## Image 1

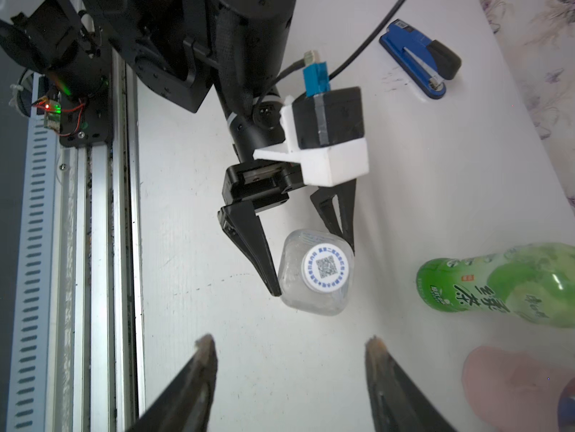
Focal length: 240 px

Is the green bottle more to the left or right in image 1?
Right.
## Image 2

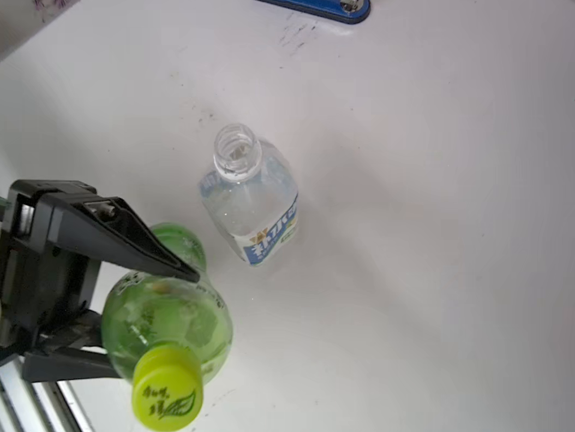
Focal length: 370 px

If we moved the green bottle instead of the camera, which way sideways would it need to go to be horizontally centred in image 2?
Right.
